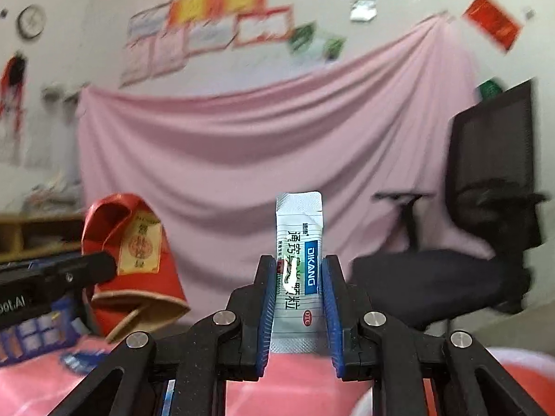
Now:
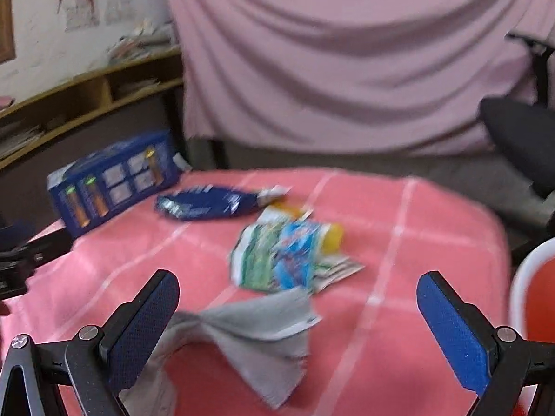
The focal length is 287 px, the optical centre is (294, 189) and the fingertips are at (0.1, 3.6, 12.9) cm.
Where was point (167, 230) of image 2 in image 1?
[69, 379]
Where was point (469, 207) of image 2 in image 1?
[319, 362]
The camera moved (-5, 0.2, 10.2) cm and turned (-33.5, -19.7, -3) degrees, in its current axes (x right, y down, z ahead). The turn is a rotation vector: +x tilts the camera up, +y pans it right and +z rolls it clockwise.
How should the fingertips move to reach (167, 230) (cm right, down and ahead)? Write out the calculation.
Match in image 1: (69, 379)
Lens distortion: too large to triangulate
Depth by eye ≈ 29.1 cm
Right of the camera ≈ -13.9 cm
Down from the camera ≈ 4.5 cm
Offset = (right, down, depth) - fingertips = (-13.9, 4.5, 29.1) - (0.1, 3.6, 12.9) = (-14.0, 0.9, 16.2) cm
Between the fingers? no
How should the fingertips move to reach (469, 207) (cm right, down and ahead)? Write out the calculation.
Match in image 1: (319, 362)
Lens distortion: too large to triangulate
Depth by eye ≈ 28.9 cm
Right of the camera ≈ 20.4 cm
Down from the camera ≈ 2.1 cm
Offset = (right, down, depth) - fingertips = (20.4, 2.1, 28.9) - (0.1, 3.6, 12.9) = (20.3, -1.5, 16.0) cm
Between the fingers? no
